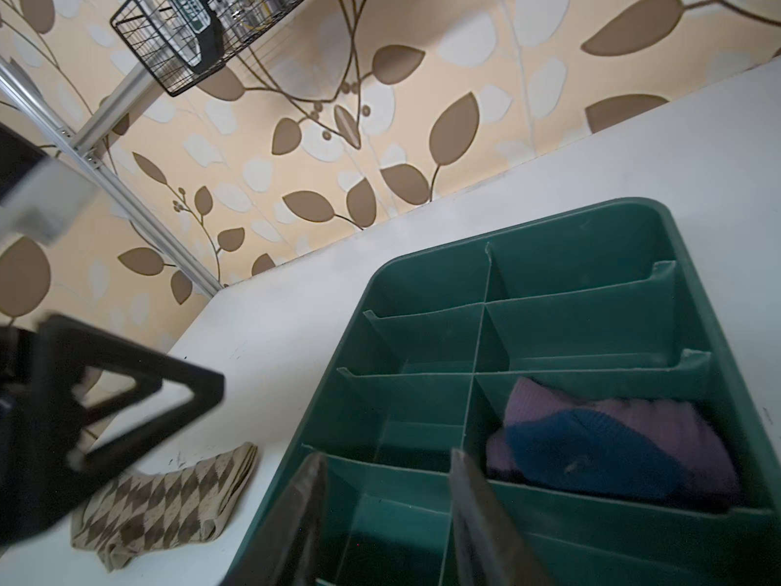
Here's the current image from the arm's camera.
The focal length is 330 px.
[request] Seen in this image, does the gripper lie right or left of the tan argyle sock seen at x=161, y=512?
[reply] right
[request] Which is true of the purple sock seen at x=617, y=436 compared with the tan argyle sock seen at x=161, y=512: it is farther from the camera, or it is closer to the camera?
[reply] closer
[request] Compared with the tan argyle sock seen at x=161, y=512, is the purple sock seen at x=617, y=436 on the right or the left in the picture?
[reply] right
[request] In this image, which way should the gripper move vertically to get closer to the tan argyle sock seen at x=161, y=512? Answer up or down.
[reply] down
